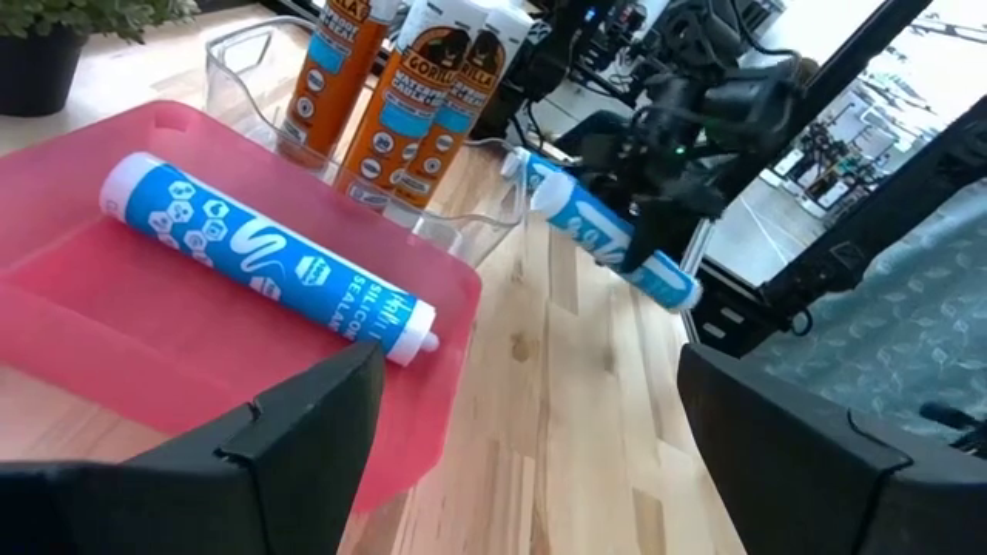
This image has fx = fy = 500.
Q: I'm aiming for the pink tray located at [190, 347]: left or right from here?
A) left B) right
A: A
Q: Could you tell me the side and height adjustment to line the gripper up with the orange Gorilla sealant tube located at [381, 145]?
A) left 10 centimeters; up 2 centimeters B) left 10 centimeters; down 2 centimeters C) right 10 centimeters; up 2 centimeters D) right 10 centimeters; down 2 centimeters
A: A
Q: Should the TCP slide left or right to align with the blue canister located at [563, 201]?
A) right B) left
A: A
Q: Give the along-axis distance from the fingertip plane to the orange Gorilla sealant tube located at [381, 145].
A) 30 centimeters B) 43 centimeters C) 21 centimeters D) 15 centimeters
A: A
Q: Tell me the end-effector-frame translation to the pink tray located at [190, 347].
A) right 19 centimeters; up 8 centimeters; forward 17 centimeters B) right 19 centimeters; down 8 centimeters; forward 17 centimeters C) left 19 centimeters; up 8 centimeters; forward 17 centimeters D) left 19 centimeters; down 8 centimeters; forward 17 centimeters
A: D
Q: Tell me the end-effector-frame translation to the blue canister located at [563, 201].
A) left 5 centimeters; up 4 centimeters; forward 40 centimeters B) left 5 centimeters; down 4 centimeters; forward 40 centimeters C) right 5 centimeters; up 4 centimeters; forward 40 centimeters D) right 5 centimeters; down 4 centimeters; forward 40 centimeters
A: D
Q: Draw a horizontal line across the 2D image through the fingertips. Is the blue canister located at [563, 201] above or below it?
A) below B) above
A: B
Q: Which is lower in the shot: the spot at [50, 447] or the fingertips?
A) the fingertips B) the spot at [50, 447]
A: B
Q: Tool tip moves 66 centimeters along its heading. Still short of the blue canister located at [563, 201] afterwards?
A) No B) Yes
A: A
